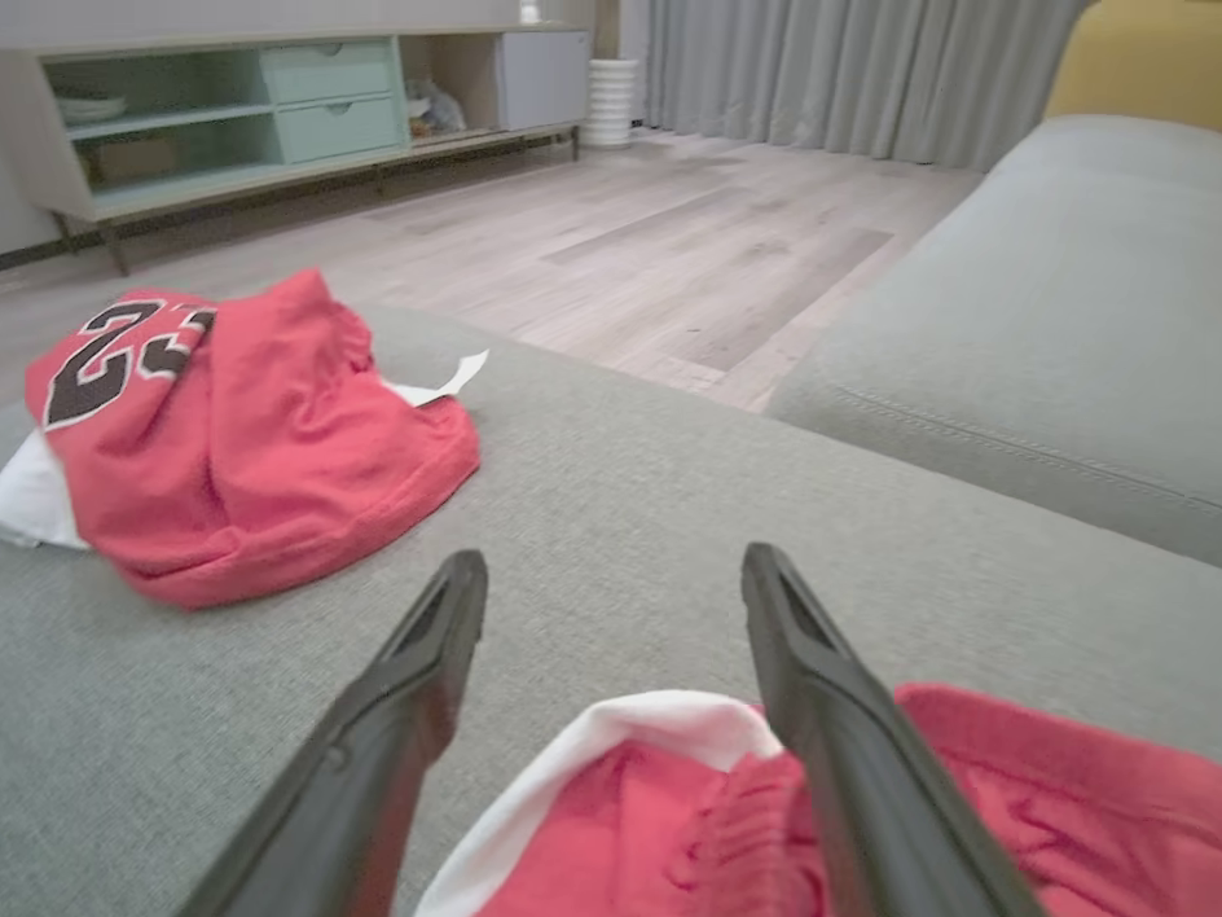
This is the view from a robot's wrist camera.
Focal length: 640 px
For a 8 centimetres opening, is the garment located at (256, 464) narrow enough?
No.
So how far away from us is the garment located at (256, 464) in this picture (centimeters)? Reply in plain English.
Around 25.4 centimetres.
